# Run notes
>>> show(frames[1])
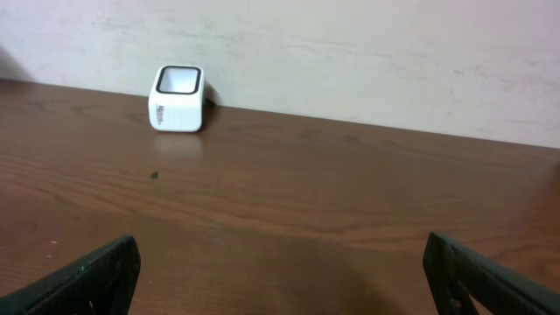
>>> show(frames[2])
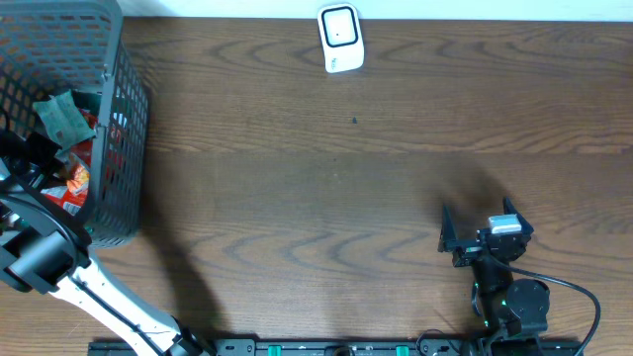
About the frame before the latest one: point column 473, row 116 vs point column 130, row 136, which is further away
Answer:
point column 473, row 116
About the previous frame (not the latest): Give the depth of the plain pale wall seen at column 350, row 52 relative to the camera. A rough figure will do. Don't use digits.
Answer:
fifty-two centimetres
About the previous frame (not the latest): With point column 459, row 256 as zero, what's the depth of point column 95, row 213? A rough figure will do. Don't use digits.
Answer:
twenty-four centimetres
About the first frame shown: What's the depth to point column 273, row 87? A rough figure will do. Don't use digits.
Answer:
fifty-seven centimetres
